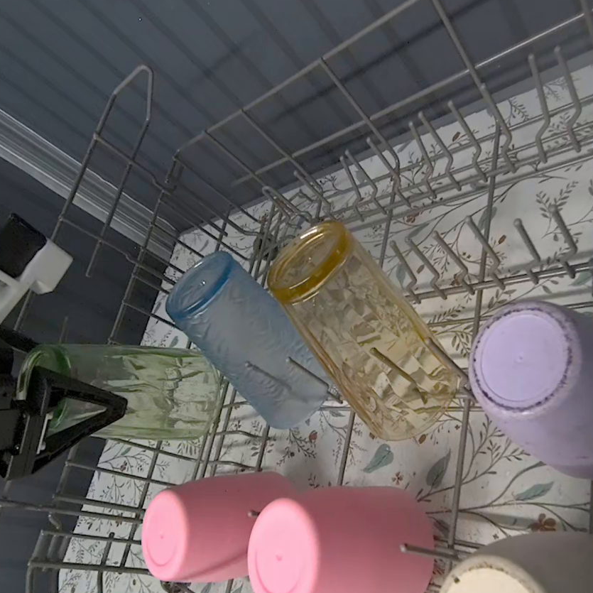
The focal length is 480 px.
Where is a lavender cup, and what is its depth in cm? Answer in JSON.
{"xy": [564, 385], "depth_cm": 19.9}
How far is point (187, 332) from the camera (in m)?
0.374
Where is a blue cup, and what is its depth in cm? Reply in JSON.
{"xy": [228, 314], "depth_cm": 36.4}
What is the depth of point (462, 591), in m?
0.192
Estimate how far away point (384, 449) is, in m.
0.427
